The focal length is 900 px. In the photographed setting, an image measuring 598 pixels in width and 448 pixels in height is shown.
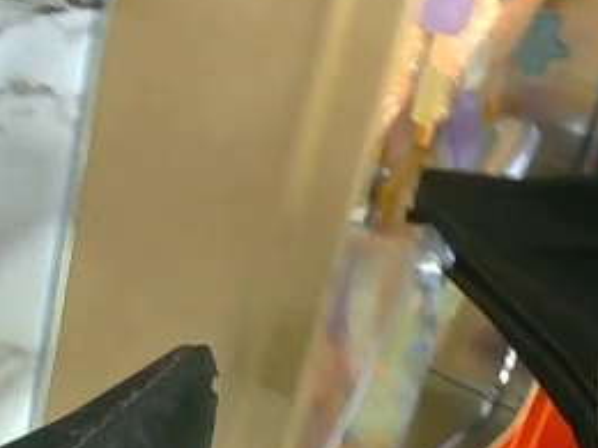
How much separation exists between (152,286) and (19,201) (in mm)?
27

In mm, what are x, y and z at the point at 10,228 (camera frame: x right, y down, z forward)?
(-49, 1, 166)

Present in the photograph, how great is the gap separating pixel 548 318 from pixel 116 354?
0.358 feet

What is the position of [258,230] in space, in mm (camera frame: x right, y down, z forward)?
(-6, 1, 153)

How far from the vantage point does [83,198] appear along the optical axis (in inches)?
6.82

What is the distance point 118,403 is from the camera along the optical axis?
119mm

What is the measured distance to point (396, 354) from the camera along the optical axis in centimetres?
24.5

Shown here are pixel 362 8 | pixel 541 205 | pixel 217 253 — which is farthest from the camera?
pixel 541 205

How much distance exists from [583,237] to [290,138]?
0.393ft

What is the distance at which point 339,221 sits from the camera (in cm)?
14.4

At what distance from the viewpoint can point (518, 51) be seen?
29.1 cm

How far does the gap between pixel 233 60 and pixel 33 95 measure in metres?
0.04

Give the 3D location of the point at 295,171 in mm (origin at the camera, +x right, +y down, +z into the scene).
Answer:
(0, -8, 147)

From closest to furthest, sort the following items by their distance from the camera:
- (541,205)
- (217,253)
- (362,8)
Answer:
(362,8) → (217,253) → (541,205)

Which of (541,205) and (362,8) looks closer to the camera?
(362,8)

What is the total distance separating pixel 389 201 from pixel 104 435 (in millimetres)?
152

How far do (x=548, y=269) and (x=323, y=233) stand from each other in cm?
10.7

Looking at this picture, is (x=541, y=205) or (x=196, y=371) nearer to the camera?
(x=196, y=371)

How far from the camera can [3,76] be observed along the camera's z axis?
152 mm

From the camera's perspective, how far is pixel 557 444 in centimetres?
47.2

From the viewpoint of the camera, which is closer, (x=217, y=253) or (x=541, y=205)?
(x=217, y=253)

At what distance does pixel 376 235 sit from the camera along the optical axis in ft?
0.72

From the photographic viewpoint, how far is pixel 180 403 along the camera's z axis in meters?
0.13
